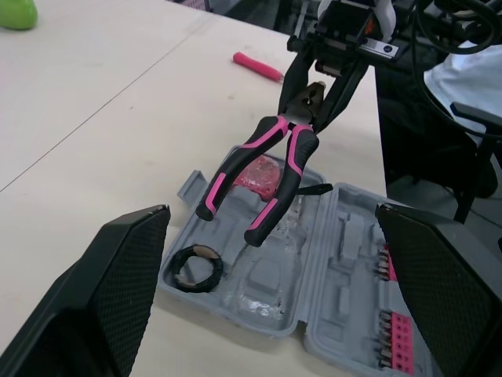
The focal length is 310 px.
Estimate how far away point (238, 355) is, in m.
0.24
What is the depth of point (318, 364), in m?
0.24
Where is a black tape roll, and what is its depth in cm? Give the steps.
Position in the image: (196, 250)
Endpoints: (169, 268), (222, 268)
Span in pixels = 222 − 169 = 53 px
Actual span ≈ 4.5 cm
Depth = focal length × actual span ÷ span in pixels = 310 × 4.5 ÷ 53 = 26.3 cm
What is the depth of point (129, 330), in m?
0.07
